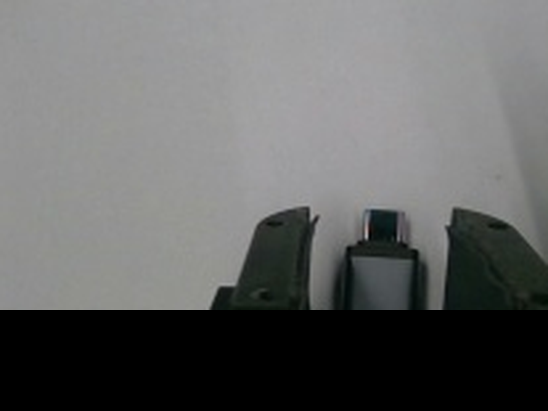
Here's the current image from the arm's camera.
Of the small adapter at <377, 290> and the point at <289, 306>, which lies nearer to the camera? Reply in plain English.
Pretty sure it's the point at <289, 306>.
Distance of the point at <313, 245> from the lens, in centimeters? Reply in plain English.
About 11.7 cm.
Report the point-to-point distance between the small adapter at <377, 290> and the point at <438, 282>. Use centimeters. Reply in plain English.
That's roughly 1.4 cm.
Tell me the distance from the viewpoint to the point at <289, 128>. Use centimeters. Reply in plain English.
Close to 12.8 cm.
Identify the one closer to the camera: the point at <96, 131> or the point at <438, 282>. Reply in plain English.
The point at <438, 282> is in front.
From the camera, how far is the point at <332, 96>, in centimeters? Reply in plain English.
It's 13.0 cm away.
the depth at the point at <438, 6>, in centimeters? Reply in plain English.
13.5 cm, roughly.
